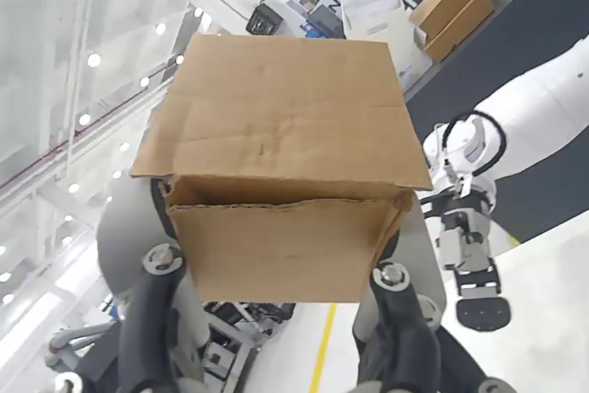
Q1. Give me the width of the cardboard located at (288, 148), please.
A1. The cardboard located at (288, 148): about 8.6 centimeters.

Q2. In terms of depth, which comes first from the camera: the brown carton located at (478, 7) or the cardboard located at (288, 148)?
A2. The cardboard sits closer.

